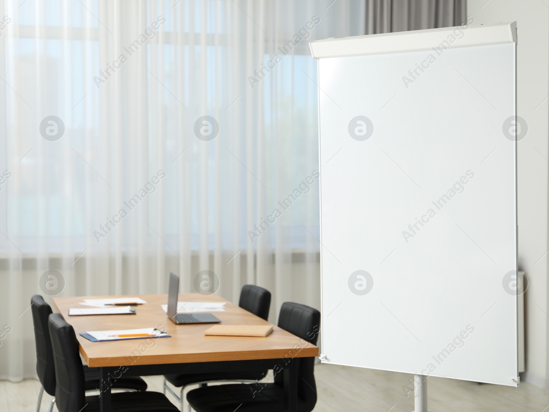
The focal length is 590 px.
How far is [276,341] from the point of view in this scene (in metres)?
2.56

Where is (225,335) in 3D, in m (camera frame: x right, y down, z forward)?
(-0.22, 0.59, 2.69)

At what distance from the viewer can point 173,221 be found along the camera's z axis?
494cm

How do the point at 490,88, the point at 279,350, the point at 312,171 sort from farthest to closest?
the point at 312,171 → the point at 279,350 → the point at 490,88

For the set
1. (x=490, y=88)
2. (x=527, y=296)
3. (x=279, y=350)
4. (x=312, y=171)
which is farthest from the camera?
(x=312, y=171)

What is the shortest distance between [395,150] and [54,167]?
3.38 metres

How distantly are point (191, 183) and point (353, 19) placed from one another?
6.81 ft

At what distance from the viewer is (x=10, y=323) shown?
4.61 meters

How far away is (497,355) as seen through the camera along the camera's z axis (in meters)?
1.99

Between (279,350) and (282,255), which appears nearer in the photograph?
(279,350)

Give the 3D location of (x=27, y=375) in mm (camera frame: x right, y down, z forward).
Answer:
(-1925, 1320, 4625)

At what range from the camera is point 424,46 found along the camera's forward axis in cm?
211

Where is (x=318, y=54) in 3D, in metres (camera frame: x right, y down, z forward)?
(0.17, -0.59, 2.30)

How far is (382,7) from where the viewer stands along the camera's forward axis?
5235 mm

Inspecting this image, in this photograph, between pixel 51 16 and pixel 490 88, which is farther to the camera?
pixel 51 16

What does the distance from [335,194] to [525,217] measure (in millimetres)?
2733

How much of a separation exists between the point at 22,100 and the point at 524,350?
14.1 feet

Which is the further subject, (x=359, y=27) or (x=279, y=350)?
(x=359, y=27)

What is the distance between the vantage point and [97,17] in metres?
4.75

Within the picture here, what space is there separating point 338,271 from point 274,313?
297cm

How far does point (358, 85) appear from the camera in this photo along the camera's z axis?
88.0 inches

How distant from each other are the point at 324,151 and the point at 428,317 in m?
0.73

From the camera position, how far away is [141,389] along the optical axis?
10.5 feet
